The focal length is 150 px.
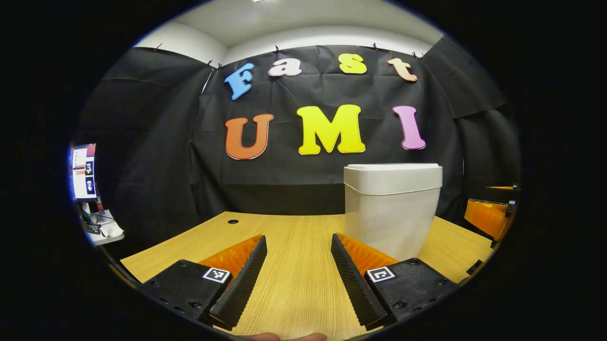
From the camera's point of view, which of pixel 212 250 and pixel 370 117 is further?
pixel 370 117

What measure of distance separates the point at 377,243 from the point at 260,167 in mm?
646

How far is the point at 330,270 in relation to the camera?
27.2 centimetres

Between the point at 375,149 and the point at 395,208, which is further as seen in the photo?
the point at 375,149

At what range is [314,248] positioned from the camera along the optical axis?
376 mm

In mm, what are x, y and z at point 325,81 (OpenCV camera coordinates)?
(140, -602, 708)

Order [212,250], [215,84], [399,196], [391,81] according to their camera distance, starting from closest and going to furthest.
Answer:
[399,196] → [212,250] → [391,81] → [215,84]

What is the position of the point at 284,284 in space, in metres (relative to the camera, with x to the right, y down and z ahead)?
(-0.033, 0.250, 0.225)

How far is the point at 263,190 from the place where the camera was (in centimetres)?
73.1

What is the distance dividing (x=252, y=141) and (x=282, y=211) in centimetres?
43.9

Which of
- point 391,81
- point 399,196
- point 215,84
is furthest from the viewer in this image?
point 215,84

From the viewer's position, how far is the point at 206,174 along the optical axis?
2.456ft

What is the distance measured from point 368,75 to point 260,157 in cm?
85.2

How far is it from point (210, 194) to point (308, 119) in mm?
708

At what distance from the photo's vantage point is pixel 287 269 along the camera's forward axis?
0.280 m

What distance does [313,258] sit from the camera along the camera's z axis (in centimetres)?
32.5

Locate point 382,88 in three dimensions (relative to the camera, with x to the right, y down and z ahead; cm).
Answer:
(47.2, -56.5, 64.7)

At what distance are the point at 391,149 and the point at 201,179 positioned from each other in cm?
103.8

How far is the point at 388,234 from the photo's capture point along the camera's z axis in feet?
0.724

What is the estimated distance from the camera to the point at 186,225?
0.649 metres

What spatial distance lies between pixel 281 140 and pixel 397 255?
0.712m

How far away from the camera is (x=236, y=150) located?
2.456ft

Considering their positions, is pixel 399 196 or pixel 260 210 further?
pixel 260 210
